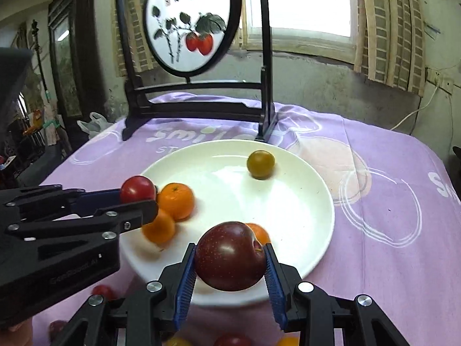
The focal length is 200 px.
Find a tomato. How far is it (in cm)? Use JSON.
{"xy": [138, 189], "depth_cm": 14.7}
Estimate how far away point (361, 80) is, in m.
0.68
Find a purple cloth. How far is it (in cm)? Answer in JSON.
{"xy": [394, 253], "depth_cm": 17.8}
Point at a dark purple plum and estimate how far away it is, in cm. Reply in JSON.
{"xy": [230, 256], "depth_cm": 9.5}
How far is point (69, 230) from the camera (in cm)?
7.5
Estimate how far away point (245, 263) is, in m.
0.10
